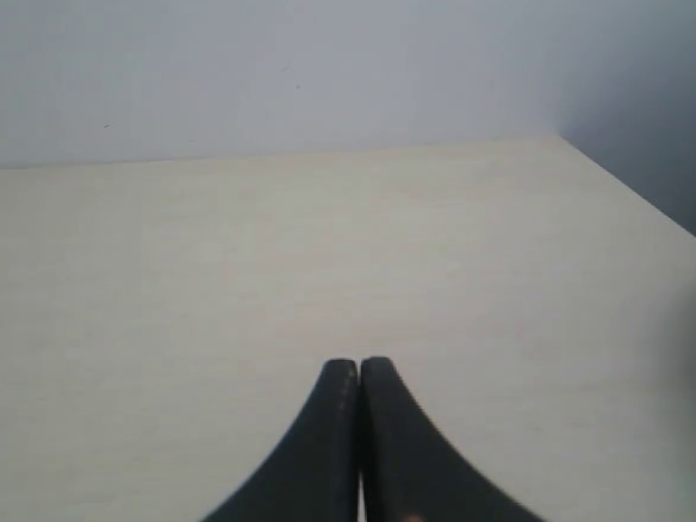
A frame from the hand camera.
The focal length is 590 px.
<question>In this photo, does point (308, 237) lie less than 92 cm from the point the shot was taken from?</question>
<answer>Yes.</answer>
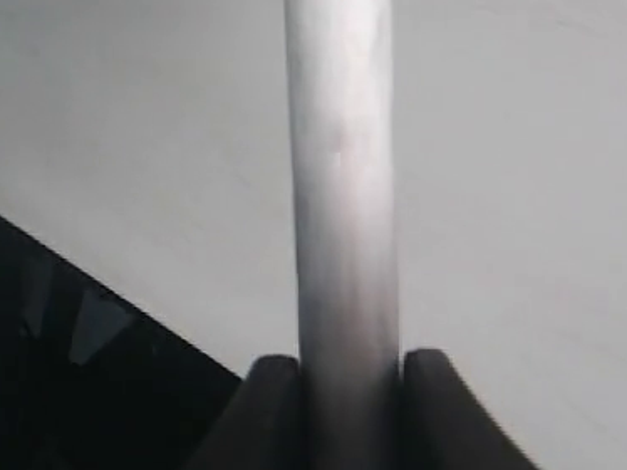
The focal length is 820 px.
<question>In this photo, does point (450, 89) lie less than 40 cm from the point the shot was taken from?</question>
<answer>Yes.</answer>
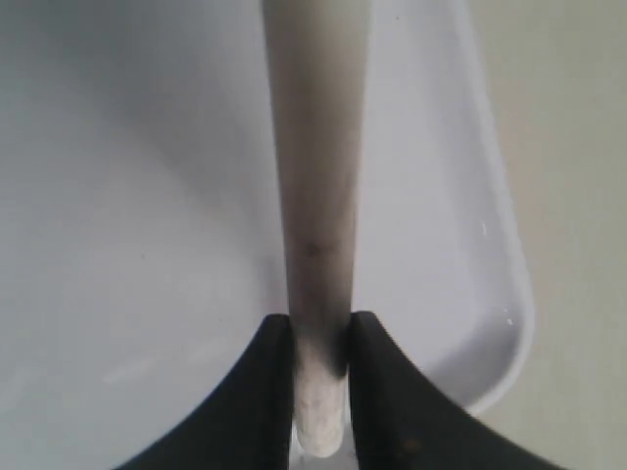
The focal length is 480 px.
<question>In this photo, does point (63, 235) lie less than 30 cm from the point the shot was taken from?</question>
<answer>Yes.</answer>
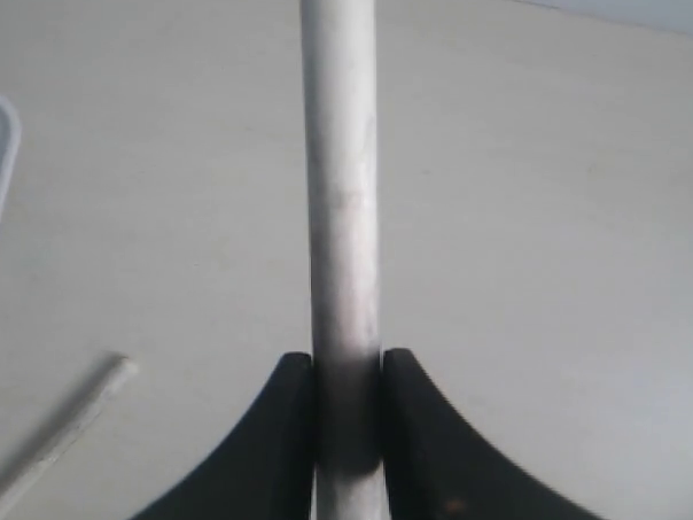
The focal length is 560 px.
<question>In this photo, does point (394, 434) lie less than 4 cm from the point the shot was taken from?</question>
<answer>No.</answer>
